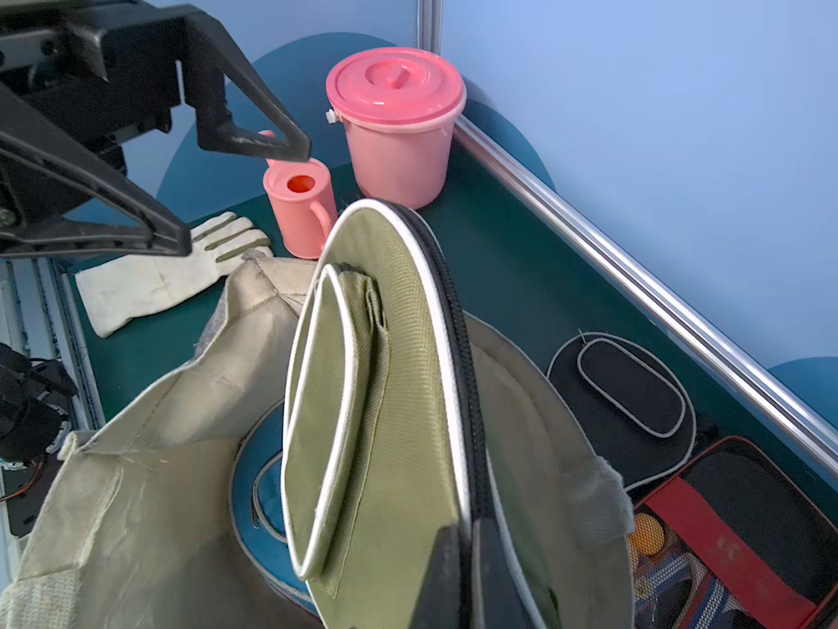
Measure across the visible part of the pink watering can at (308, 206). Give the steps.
True size ~ 9.0 cm
Opposite edges: (275, 213), (335, 201)
Size in pixels = sqrt((335 - 275)**2 + (213 - 201)**2) = 61 px
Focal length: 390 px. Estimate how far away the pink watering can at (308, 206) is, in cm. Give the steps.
Depth = focal length * true size / size in pixels = 390 * 9.0 / 61 = 57.5 cm
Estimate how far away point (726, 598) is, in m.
0.415
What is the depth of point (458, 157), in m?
0.836
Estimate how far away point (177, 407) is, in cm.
26.2
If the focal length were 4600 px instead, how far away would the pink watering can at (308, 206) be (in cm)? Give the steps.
Depth = focal length * true size / size in pixels = 4600 * 9.0 / 61 = 678.7 cm
